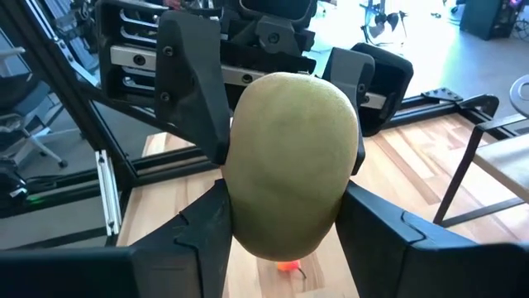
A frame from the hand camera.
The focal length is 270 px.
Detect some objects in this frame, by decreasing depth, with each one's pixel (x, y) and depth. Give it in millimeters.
- black office chair: [22, 96], 1818 mm
- black metal frame: [47, 56], 381 mm
- red chili pepper: [282, 266], 374 mm
- wooden stool: [506, 161], 283 mm

